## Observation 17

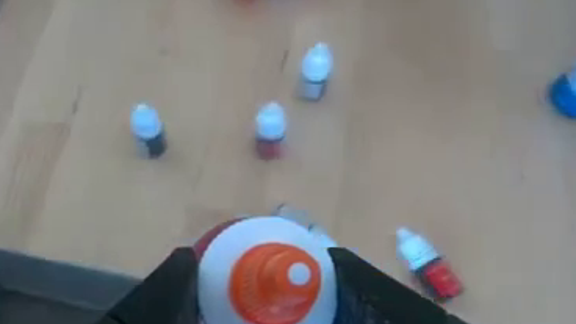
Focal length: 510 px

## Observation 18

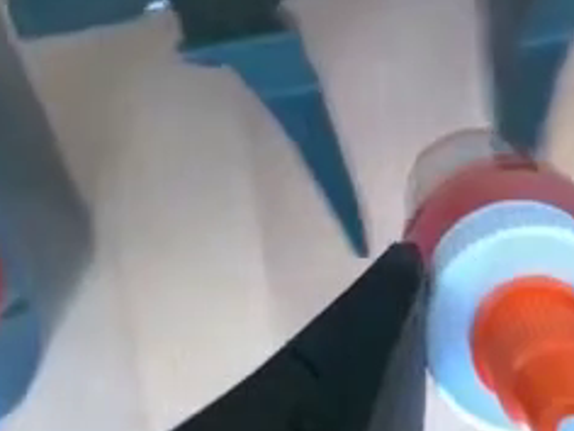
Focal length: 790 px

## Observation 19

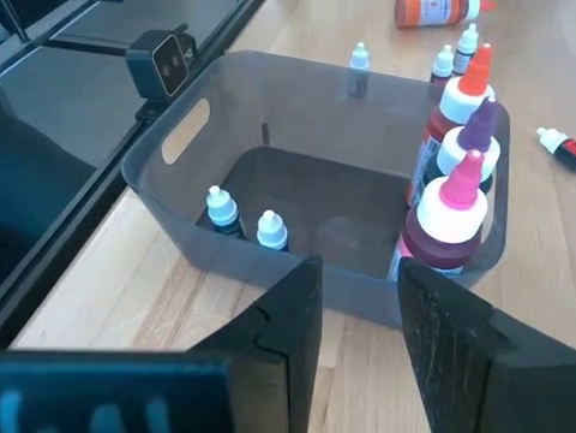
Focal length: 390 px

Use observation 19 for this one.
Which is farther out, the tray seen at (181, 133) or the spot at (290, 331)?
tray seen at (181, 133)
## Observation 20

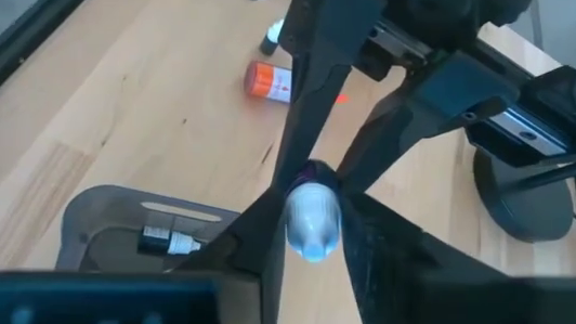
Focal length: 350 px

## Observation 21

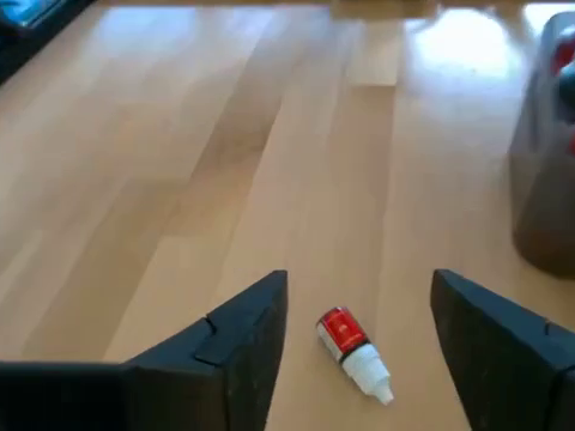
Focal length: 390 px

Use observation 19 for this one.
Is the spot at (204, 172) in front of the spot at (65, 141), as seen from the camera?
Yes
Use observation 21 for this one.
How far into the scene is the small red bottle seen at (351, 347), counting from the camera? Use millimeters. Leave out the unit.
180
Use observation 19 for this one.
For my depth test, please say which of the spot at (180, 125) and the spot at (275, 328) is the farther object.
spot at (180, 125)
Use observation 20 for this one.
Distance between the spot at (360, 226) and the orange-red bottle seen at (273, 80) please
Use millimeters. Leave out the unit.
304
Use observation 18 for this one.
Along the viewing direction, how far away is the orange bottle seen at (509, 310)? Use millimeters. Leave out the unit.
90
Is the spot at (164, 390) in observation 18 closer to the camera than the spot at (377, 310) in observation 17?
No
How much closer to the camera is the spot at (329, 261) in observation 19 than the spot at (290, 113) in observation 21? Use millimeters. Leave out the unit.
58
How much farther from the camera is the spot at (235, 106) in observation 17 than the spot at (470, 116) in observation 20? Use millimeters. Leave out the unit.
208
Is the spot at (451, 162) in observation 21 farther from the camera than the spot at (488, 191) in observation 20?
No
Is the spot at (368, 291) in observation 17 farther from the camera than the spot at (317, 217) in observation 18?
No
